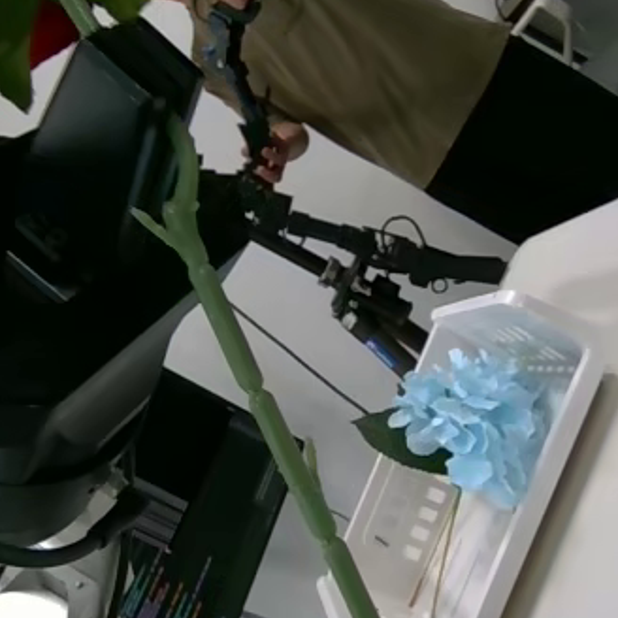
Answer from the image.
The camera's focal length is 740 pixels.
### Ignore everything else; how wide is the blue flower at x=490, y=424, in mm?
About 140 millimetres

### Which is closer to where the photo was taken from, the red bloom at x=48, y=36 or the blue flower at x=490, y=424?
The red bloom

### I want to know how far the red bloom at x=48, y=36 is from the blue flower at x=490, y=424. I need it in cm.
About 52.1 centimetres

